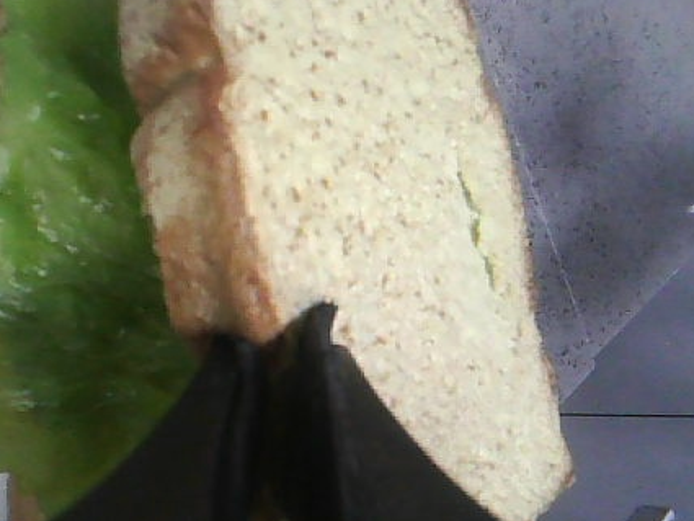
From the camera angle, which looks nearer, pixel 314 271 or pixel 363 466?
pixel 363 466

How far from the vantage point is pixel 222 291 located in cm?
11.9

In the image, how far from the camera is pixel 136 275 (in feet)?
0.491

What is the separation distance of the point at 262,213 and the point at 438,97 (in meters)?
0.065

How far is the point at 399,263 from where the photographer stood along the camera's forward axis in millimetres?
152

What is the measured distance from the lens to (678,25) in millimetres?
455

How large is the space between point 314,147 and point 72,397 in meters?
0.064

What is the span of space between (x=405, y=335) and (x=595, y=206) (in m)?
0.232

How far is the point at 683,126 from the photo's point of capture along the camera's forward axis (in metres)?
0.438

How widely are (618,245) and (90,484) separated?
282mm

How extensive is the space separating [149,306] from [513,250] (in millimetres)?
86

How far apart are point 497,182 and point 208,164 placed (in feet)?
0.293

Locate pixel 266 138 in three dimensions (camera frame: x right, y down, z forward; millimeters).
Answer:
(-13, -19, 124)

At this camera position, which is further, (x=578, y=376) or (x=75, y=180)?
(x=578, y=376)

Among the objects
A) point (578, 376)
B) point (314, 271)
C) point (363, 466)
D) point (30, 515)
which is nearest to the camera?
point (363, 466)

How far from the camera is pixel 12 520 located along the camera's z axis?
0.160m

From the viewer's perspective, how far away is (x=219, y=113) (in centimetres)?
11.8

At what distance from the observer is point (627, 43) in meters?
0.406

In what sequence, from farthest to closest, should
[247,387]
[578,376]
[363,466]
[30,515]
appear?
[578,376] → [30,515] → [247,387] → [363,466]

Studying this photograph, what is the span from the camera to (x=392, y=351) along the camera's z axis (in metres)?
0.148

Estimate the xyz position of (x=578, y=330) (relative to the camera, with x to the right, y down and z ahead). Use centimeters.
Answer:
(9.3, 2.8, 33.3)

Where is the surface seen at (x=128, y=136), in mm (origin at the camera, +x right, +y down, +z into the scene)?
(-43, -24, 154)

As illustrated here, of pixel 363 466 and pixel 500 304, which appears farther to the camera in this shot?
pixel 500 304
